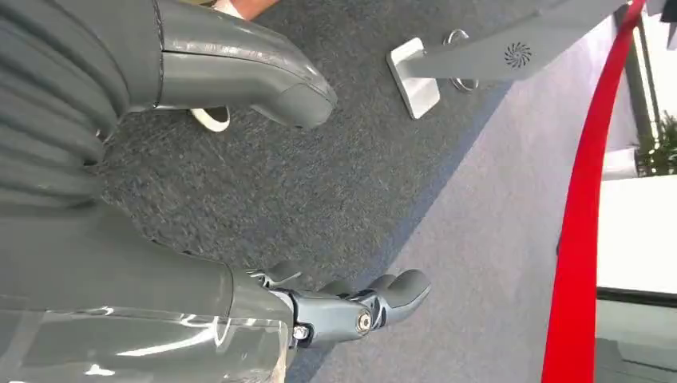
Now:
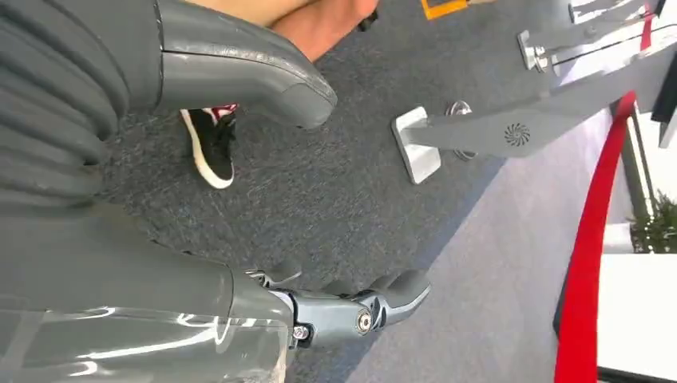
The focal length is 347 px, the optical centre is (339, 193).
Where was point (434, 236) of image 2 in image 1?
[437, 171]
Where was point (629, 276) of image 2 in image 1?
[632, 200]
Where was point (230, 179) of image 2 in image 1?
[226, 122]
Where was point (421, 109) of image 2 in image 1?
[417, 40]
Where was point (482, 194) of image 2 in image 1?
[483, 126]
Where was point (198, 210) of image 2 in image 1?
[198, 155]
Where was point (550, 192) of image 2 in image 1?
[553, 122]
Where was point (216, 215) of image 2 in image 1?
[217, 159]
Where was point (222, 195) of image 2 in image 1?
[220, 139]
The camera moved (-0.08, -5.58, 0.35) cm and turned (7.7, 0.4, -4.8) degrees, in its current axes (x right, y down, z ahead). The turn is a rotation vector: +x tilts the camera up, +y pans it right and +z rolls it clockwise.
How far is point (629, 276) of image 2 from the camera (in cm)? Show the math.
Same point in image 1: (632, 200)
Lens distortion: small
Without the rotation = (632, 200) rotated by (-7.7, -0.4, 4.8) degrees = (629, 272)
Parallax in y = 272 - 276 = -4 px, too small to triangulate
Depth ≈ 358.5 cm
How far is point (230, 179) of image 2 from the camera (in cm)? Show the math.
Same point in image 1: (226, 122)
Lens distortion: small
Without the rotation = (226, 122) rotated by (-7.7, -0.4, 4.8) degrees = (230, 160)
Parallax in y = 160 - 179 = -19 px
Pixels from centre = 160 - 193 = -33 px
Depth = (focal length × move down - pixels from centre × move ahead) / parallax = (347 × (-5.58) - (-33) × 0.35) / (-19) = (-1936.26 - (-11.55)) / (-19) = -1924.71 / (-19) = 101.3 cm
